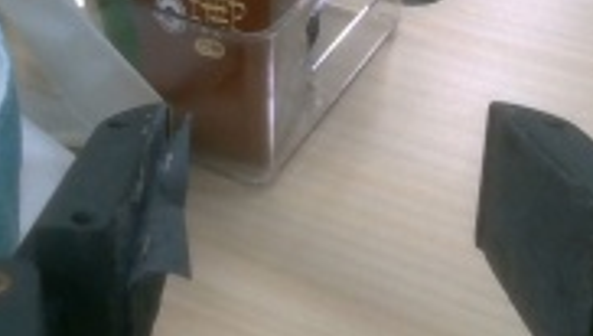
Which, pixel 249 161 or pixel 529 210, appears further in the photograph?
pixel 249 161

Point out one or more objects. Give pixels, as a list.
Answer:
- clear tray (340,24)

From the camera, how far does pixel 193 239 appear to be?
279 mm

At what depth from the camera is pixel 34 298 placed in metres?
0.064

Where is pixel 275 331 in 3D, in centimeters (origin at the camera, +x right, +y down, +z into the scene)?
(-0.8, 5.6, 25.1)

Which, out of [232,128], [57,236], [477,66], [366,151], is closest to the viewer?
[57,236]

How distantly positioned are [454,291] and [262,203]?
83 mm

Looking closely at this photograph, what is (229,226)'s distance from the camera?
285mm

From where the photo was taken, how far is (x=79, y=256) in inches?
2.80

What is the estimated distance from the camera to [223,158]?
29.7 centimetres

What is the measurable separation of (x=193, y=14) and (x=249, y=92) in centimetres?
3.6

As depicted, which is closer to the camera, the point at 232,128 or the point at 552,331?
the point at 552,331

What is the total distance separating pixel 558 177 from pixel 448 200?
219 millimetres

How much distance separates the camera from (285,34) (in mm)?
254

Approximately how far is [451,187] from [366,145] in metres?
0.042

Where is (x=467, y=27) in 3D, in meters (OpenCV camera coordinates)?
(0.094, -0.078, 0.391)

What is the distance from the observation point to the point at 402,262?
27.3 centimetres

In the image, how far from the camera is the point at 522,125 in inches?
3.54
